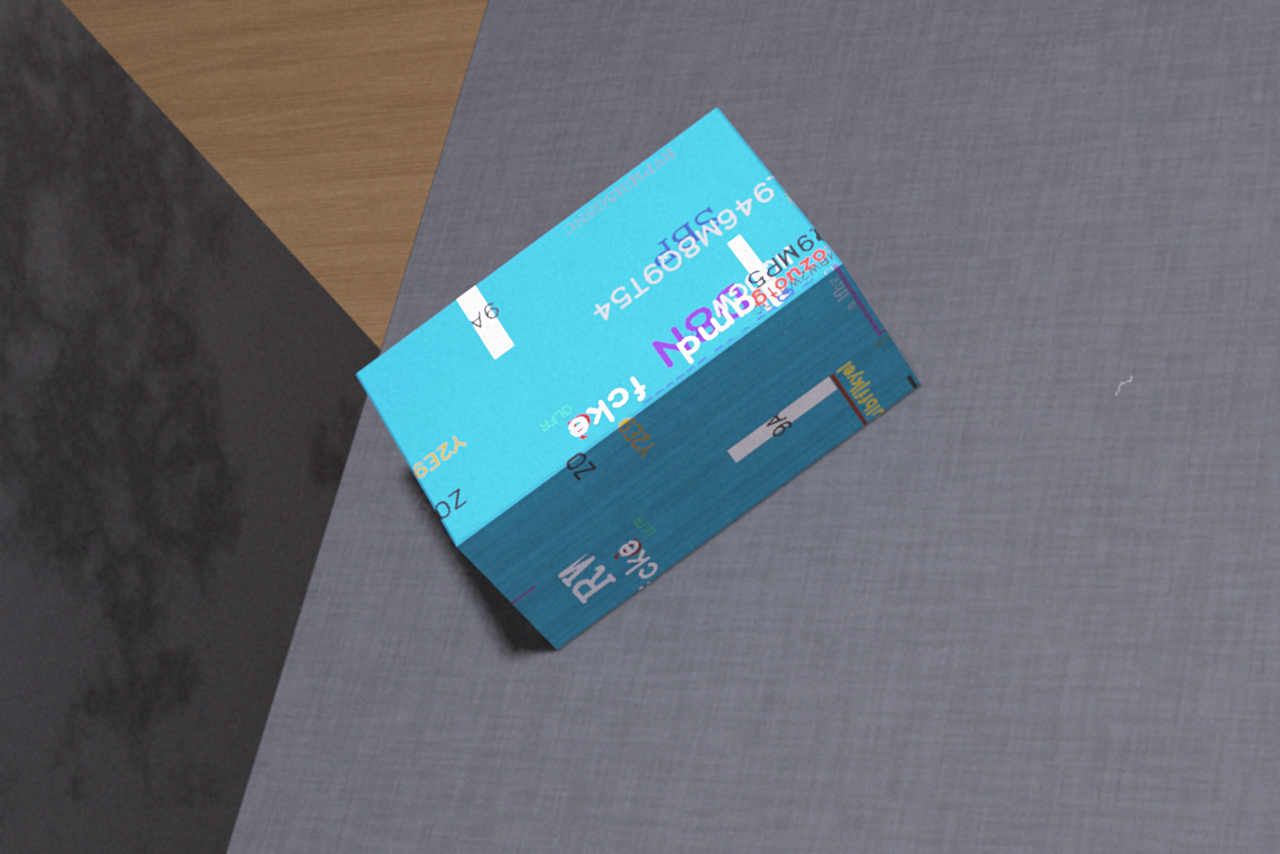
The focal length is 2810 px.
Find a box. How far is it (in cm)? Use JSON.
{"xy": [635, 380], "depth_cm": 79.0}
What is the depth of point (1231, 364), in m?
0.79
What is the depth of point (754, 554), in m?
0.83
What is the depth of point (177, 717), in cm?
128.5
